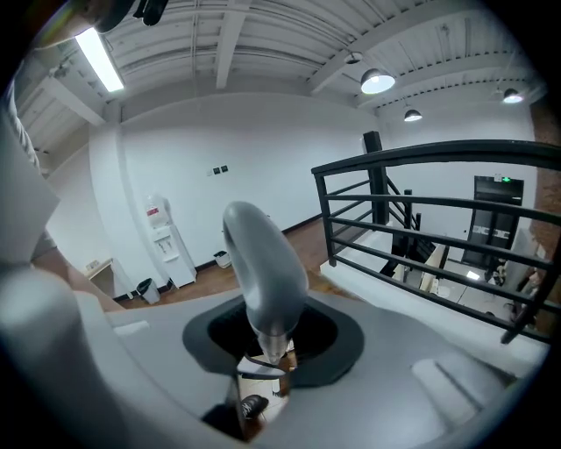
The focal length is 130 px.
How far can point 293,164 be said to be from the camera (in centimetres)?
232.1

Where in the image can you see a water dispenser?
(161, 238)

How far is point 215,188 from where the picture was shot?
1.84 m

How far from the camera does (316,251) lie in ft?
5.50

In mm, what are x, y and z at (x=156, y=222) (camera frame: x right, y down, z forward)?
(-1574, 17, 1378)

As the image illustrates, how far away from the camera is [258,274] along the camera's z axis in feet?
0.23

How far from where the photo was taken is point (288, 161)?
7.467 ft

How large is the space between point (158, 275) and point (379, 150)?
3345mm

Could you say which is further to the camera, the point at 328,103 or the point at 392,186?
the point at 328,103

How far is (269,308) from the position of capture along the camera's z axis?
0.07 m

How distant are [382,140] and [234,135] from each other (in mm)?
5264

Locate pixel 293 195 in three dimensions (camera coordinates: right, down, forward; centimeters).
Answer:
(30.2, -48.4, 242.8)

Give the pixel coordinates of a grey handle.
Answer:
[262,249]

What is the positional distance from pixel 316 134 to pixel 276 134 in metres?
0.96

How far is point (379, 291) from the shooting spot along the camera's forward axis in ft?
2.40

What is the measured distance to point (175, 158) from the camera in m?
1.51

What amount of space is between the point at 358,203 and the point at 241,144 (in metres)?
1.85

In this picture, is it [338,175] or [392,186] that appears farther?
[338,175]

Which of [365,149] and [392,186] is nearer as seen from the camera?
[365,149]
